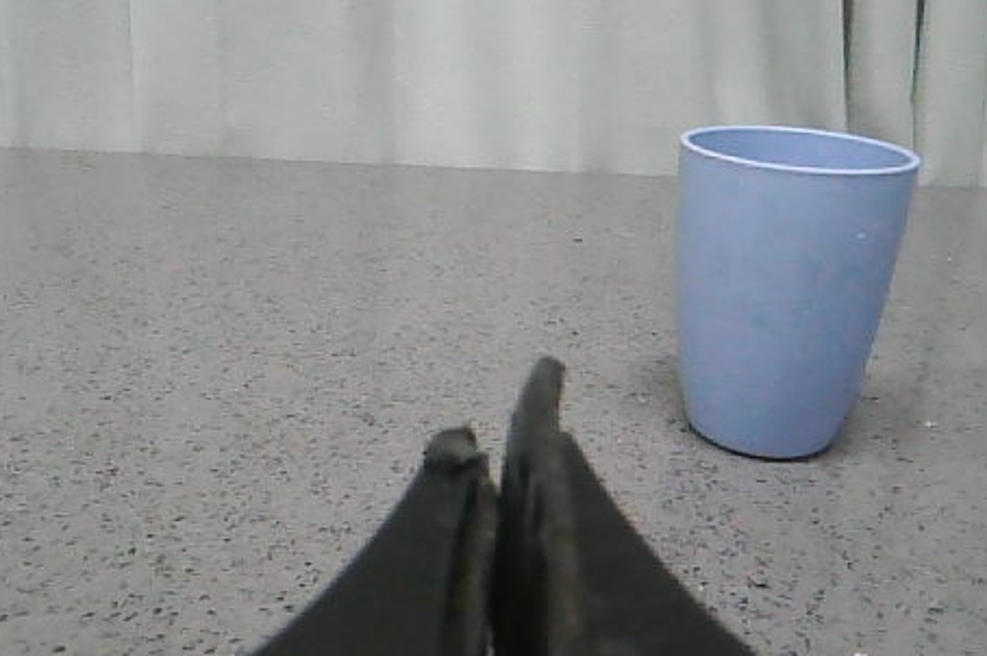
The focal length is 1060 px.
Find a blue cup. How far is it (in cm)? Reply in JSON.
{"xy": [790, 213], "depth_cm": 33.2}
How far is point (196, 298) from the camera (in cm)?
49.9
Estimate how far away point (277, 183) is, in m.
0.717
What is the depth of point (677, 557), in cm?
31.1
